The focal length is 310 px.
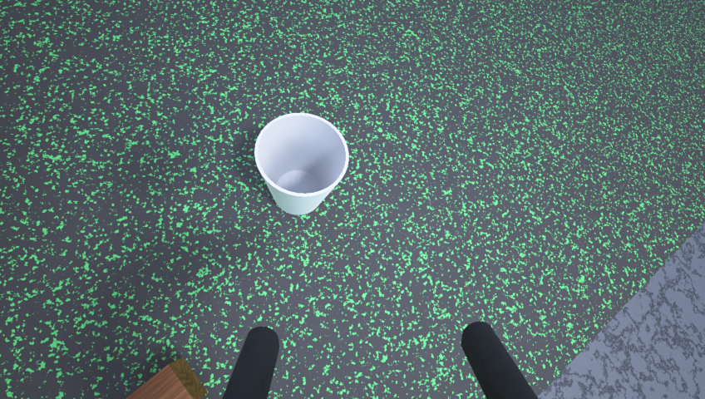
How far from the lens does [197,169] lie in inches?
15.14

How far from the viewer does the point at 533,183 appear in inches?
19.30

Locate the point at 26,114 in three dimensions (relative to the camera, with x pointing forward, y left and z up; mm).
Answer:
(363, 387, 101)

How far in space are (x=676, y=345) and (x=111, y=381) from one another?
1777mm

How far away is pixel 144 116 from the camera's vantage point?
39.2 cm

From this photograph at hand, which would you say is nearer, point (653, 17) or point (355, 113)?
point (355, 113)

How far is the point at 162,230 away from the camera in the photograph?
1.159 ft

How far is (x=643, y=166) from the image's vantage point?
1.825 feet

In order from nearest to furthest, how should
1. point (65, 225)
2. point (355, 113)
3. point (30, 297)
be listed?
point (30, 297), point (65, 225), point (355, 113)

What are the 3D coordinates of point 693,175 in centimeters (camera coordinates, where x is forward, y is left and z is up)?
(57.7, -64.3, 4.5)

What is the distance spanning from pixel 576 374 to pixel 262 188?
1.279m

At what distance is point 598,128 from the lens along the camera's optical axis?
0.564 m

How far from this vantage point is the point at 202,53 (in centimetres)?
44.1

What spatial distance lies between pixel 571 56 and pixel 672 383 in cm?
132.0

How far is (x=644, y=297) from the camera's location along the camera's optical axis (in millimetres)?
1230

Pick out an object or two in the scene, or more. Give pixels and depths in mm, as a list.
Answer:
- cup [301,160]: 389 mm
- cube [172,384]: 274 mm

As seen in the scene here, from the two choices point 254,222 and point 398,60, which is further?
point 398,60

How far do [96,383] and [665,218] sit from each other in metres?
0.832
